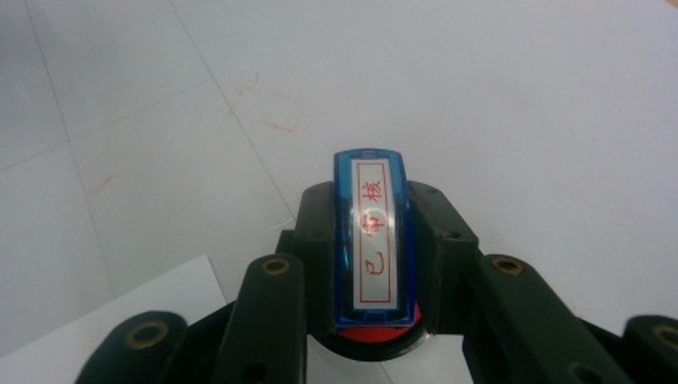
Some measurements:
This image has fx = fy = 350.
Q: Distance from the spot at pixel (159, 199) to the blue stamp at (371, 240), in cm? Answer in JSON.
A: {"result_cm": 14.5}
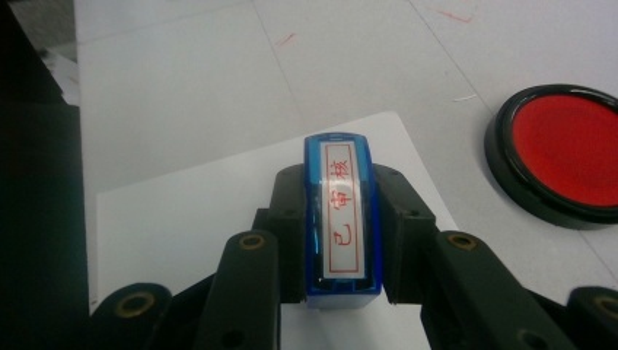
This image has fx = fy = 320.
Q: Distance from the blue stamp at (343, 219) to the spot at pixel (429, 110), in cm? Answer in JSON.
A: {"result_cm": 10.4}
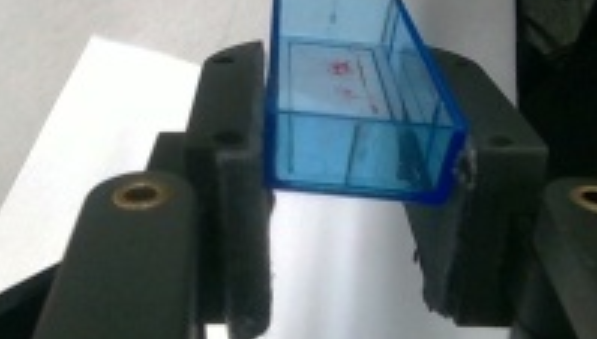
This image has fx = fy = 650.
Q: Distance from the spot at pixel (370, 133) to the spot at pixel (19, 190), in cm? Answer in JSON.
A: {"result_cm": 13.2}
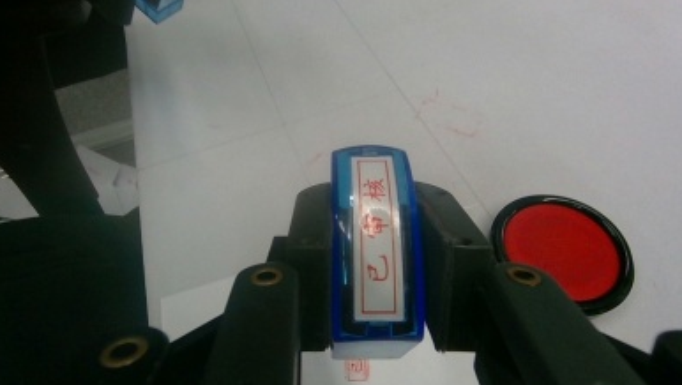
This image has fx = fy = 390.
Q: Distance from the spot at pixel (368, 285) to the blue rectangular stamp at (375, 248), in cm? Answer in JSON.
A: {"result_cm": 0.8}
